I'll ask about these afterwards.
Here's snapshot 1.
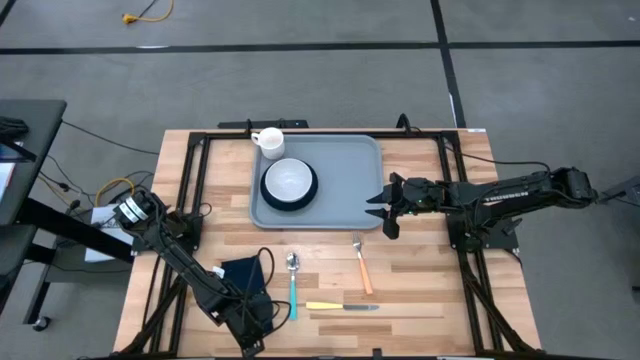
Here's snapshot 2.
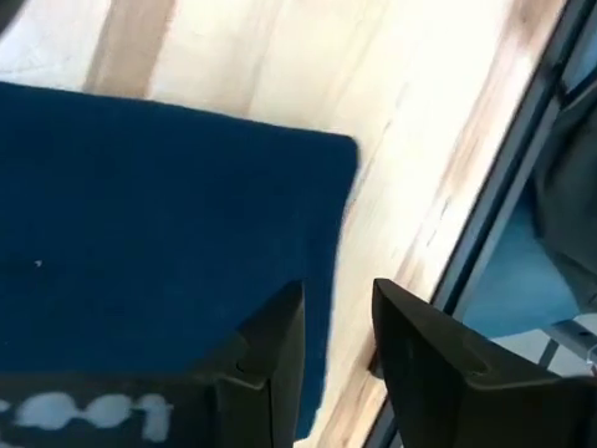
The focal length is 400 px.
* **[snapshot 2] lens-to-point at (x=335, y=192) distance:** 0.14 metres
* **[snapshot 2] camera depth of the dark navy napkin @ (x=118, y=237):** 0.12 metres
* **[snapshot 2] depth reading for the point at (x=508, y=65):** 0.15 metres
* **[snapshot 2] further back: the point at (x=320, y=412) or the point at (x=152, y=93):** The point at (x=320, y=412)
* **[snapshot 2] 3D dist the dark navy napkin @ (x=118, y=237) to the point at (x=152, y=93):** 0.04 metres
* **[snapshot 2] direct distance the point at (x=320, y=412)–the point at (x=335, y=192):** 0.09 metres
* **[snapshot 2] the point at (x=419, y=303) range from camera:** 0.09 metres
